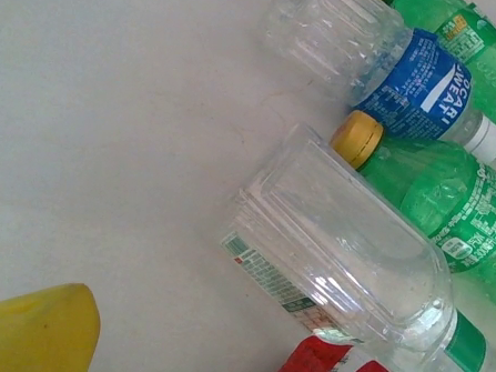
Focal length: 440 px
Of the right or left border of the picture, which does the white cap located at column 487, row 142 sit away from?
left

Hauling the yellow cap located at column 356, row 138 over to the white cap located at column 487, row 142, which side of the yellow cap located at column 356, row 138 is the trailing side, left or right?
left

